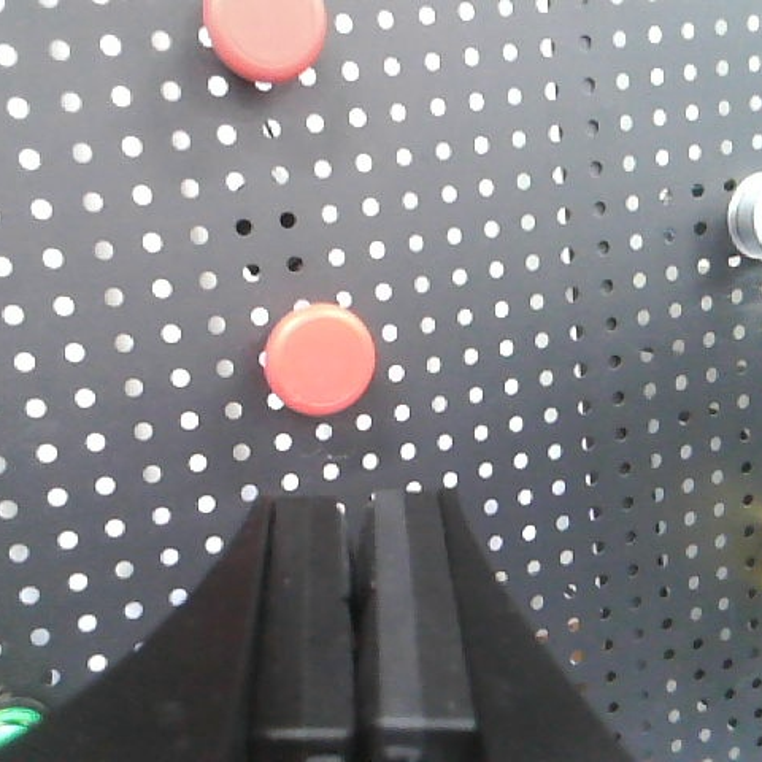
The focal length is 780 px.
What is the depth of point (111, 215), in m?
0.260
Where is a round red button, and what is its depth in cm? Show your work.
Pixel: (319, 350)
Endpoints: (320, 304), (320, 415)
Apparent span = 415 - 304 = 111 px
Real span ≈ 3.9 cm
Depth = focal length × real span / apparent span = 780 × 3.9 / 111 = 27.4 cm
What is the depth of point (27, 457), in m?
0.264
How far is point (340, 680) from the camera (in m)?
0.078
